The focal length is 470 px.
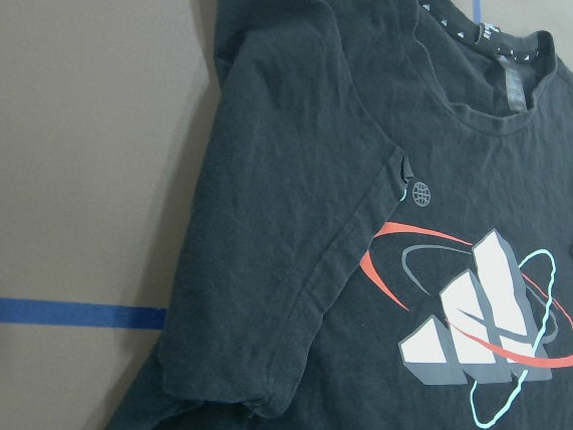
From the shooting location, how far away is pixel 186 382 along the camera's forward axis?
0.631 ft

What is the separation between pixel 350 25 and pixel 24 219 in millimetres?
234

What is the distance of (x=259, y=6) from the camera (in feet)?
0.852

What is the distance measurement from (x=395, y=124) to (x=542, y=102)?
19.9 centimetres

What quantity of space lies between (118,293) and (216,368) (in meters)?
0.057

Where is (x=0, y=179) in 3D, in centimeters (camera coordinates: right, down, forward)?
(-12.1, -1.5, 19.5)

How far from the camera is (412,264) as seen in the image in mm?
313

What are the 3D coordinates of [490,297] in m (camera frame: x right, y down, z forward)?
(0.151, 0.062, 0.349)

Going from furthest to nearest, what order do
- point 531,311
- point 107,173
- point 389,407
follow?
point 531,311
point 389,407
point 107,173

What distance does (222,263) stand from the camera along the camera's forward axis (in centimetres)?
21.7

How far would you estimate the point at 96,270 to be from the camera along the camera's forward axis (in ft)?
0.687

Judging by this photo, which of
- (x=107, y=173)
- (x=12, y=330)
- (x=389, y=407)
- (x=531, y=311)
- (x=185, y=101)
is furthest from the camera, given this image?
(x=531, y=311)

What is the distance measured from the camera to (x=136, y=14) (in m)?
0.241

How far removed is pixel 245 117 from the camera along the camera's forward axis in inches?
9.55

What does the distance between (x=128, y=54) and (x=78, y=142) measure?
0.054 meters

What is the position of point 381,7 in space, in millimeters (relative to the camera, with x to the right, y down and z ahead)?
(66, -145, 328)

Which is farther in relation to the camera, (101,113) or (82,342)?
(101,113)

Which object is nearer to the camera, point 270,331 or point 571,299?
point 270,331

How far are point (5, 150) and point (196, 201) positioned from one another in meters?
0.084

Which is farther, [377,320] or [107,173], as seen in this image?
[377,320]

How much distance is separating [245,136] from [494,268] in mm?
229

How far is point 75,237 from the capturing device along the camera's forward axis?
0.207 m

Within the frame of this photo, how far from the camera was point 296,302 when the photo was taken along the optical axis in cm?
24.7
